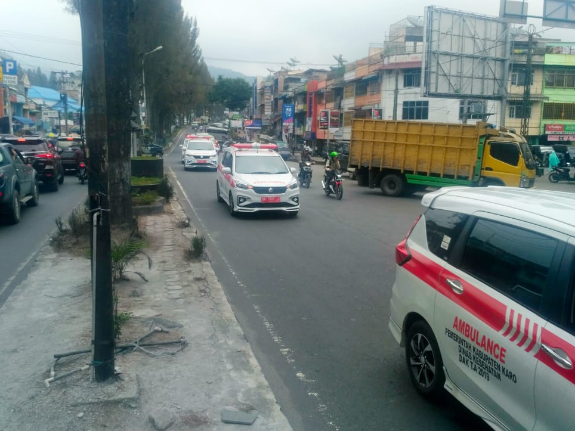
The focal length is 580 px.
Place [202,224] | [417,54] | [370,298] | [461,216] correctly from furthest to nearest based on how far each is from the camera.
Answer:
[417,54] → [202,224] → [370,298] → [461,216]

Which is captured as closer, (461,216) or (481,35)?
(461,216)

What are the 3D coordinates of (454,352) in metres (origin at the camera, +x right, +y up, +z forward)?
(1.17, -0.95, 4.07)

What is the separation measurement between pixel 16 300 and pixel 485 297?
5.71 metres

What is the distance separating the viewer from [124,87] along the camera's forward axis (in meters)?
11.2

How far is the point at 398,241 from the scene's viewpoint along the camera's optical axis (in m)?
12.0

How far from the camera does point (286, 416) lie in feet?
14.6

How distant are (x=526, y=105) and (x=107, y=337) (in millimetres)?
41511

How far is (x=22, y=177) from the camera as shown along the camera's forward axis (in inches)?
539

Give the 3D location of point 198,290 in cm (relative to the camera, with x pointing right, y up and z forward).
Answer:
(-119, -99, 779)

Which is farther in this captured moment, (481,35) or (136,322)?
(481,35)

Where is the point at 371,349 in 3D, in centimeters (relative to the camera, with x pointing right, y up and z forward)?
(84, -135, 588)

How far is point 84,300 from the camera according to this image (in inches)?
282

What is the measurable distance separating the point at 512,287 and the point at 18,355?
14.3 ft

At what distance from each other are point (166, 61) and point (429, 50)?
28.5m

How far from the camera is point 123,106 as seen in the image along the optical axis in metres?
11.1

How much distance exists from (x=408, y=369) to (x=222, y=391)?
1557 mm

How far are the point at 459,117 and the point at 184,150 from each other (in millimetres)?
20955

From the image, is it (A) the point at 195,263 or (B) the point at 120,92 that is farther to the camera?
(B) the point at 120,92

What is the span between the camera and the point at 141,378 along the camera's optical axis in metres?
4.93

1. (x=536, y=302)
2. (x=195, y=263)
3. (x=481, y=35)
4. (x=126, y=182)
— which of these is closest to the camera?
(x=536, y=302)

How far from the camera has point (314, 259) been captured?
10087 mm

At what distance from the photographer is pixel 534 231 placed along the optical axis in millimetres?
3543
